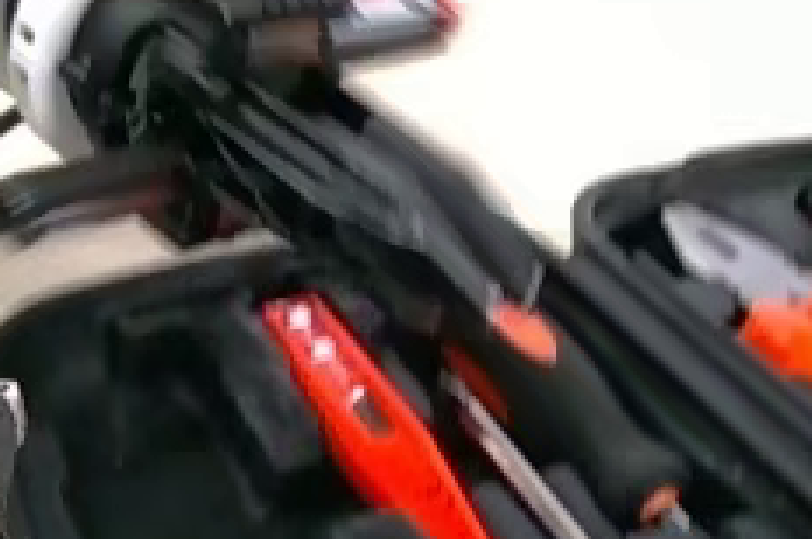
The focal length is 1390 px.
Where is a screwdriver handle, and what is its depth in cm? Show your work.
Position in the image: (526, 369)
Edges: (532, 451), (603, 379)
Span in the image = √((603 - 532)² + (451 - 379)²) = 101 px
Real span ≈ 2.2 cm
Distance from the camera = focal length · real span / span in the image = 1390 · 2.2 / 101 = 30.3 cm
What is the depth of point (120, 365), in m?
0.308
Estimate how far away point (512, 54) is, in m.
0.521
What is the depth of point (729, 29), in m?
0.552
